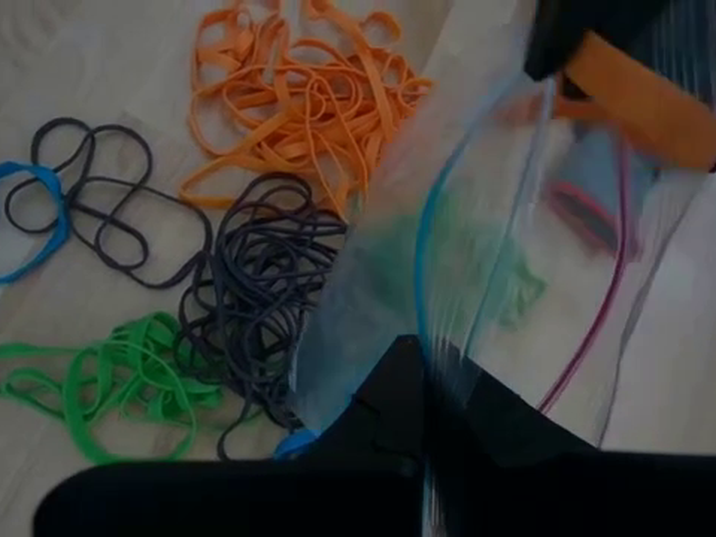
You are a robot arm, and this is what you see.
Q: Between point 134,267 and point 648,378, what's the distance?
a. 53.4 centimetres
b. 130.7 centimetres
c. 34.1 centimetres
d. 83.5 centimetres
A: c
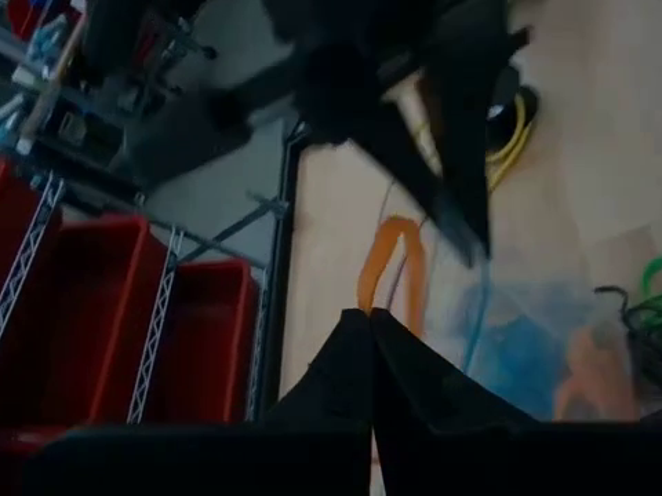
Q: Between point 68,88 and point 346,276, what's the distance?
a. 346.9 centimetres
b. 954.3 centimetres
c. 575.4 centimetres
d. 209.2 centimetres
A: a
